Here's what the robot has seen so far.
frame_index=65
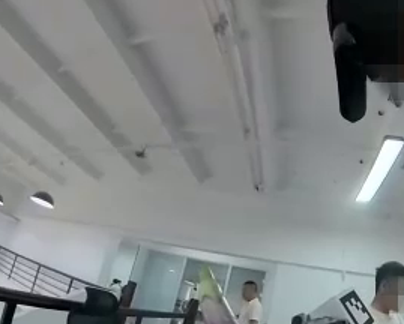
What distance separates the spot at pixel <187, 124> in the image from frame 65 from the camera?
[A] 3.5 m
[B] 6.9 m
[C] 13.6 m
A
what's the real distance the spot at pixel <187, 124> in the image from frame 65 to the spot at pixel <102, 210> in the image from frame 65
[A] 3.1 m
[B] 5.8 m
A
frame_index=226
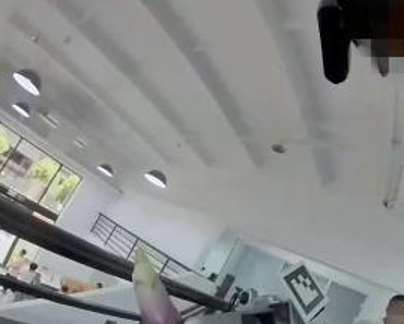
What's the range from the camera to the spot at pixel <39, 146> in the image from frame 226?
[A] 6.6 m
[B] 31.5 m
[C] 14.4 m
A
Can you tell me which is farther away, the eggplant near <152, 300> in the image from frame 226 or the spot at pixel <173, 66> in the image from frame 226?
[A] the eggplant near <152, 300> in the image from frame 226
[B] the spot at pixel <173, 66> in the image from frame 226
B
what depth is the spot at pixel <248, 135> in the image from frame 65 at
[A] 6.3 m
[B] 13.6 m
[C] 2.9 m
C
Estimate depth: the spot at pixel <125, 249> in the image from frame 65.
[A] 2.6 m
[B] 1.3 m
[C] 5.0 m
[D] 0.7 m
C
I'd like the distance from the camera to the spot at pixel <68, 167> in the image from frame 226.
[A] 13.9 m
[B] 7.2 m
B
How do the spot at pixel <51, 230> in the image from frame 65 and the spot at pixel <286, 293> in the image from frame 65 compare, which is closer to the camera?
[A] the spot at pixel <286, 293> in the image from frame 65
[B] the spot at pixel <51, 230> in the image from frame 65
A
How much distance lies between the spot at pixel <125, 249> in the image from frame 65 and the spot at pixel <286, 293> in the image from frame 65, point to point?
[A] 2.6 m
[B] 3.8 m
B
